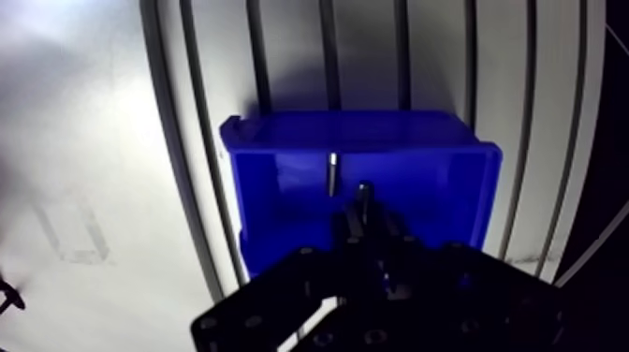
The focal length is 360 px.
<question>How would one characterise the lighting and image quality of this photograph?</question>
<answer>The lighting is uneven, with a bright glare at the upper left and deep shadow over the gripper, and the image is somewhat blurry.</answer>
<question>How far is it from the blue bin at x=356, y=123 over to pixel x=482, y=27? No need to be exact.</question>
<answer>The real-world distance between the blue bin at x=356, y=123 and pixel x=482, y=27 is approximately 12 cm.</answer>
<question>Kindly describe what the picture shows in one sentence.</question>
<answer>The picture shows a black mechanical gripper positioned above an open blue bin, with a slender object with a shiny, pale end visible inside the bin and a light surface with dark parallel grooves beneath it.</answer>
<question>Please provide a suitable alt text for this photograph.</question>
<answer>A dark robotic gripper reaches over a blue plastic bin resting on a pale, grooved surface.</answer>
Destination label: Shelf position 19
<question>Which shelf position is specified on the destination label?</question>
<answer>Shelf position 19</answer>
